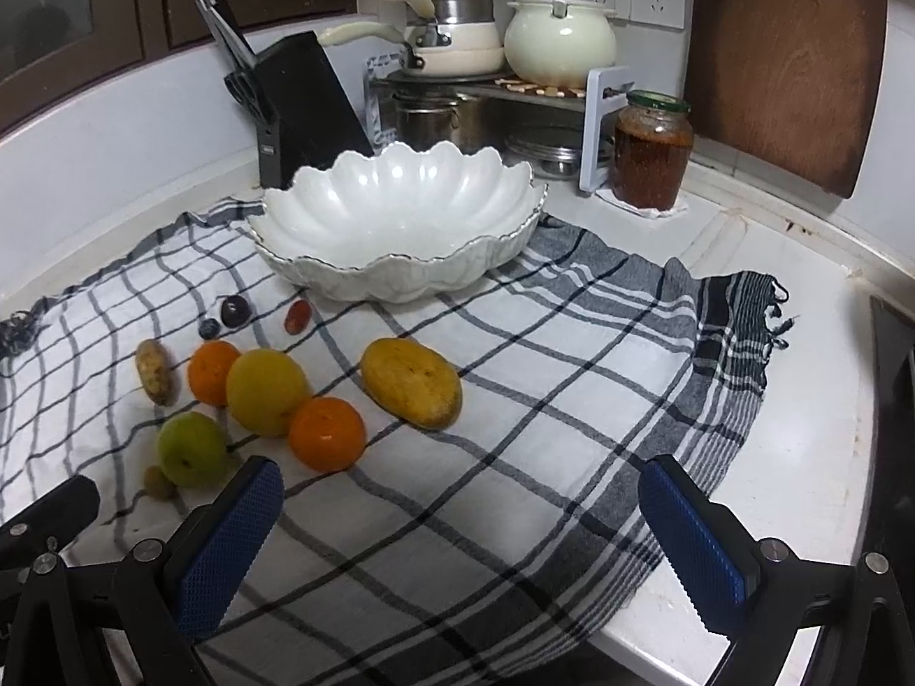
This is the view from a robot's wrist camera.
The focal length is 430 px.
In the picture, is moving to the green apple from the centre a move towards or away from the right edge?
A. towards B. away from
B
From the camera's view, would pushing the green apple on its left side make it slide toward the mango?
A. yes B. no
A
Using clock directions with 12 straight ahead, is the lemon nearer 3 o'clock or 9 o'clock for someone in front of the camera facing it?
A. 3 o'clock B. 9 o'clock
A
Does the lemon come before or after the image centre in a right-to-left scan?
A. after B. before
A
